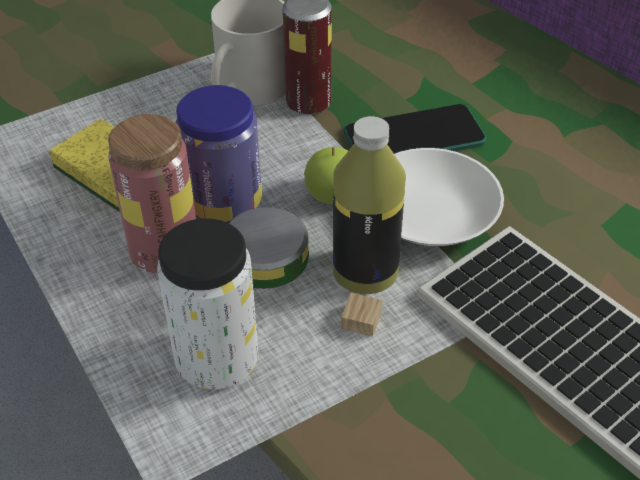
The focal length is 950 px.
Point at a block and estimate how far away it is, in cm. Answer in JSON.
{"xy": [361, 314], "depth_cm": 87.5}
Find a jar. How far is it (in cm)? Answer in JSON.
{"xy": [221, 151], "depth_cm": 91.1}
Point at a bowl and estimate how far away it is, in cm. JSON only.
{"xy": [447, 197], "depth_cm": 100.3}
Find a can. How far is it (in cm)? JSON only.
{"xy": [273, 245], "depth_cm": 91.3}
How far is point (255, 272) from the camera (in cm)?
89.9
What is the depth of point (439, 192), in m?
1.009
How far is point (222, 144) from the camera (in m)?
0.909
